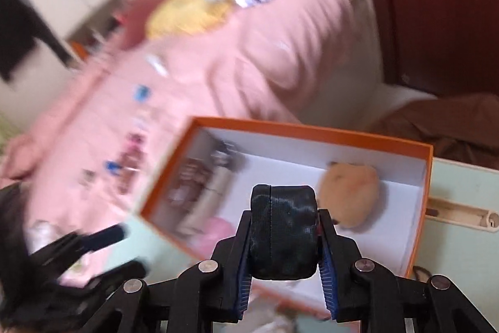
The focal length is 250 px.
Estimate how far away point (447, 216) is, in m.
0.183
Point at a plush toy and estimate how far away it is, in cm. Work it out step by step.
Location: (347, 187)
Opposite edges: (321, 178), (374, 205)
Span in pixels = sqrt((374 - 321)^2 + (205 - 178)^2) = 59 px
Physical span: about 5.0 cm
Distance = focal length * physical span / span in pixels = 250 * 5.0 / 59 = 21.2 cm
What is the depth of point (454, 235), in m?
0.170
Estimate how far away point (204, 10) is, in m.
0.706
